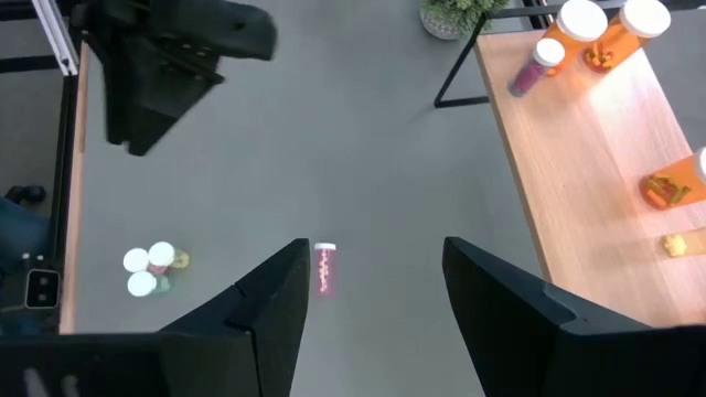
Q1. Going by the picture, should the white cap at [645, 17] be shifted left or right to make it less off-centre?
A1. left

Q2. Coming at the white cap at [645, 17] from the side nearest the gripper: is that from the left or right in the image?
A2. left

